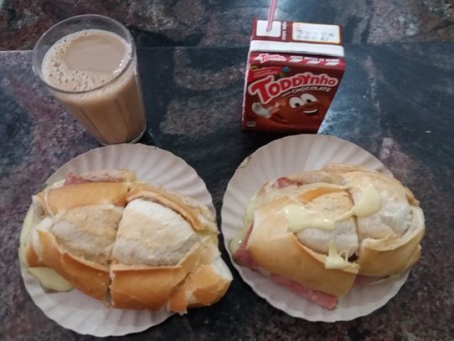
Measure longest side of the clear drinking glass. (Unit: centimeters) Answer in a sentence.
In real life, the clear drinking glass is about 11.3 cm long.

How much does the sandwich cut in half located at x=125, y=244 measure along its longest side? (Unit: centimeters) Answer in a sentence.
The overall length of the sandwich cut in half located at x=125, y=244 works out to 14.9 cm.

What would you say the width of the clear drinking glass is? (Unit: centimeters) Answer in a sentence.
The true width of the clear drinking glass is 7.3 cm.

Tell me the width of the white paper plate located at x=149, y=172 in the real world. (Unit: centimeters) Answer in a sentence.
The real width of the white paper plate located at x=149, y=172 is roughly 16.1 cm.

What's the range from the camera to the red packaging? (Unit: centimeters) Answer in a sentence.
The camera sees the red packaging at a depth of 53.9 cm.

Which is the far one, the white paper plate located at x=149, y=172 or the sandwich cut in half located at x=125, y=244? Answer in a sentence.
In this photo, of the white paper plate located at x=149, y=172 and the sandwich cut in half located at x=125, y=244, the more distant one is the white paper plate.

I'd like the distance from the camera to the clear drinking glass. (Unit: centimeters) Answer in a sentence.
Judging by eye, the clear drinking glass is 55.6 cm from the camera.

